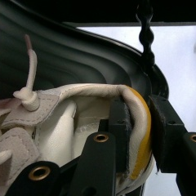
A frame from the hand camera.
In this image, the depth of the surface at [101, 29] is roughly forty-nine centimetres.
The depth gap between the surface at [91, 163] and the farther surface at [51, 54] is sixteen centimetres.
The depth of the surface at [156, 180] is twenty-three centimetres.
The surface at [169, 48] has a depth from the camera of thirty-seven centimetres.
The camera's distance to the surface at [90, 34] comes out to twenty-two centimetres.
In camera coordinates, the surface at [165, 48] has a depth of thirty-eight centimetres.
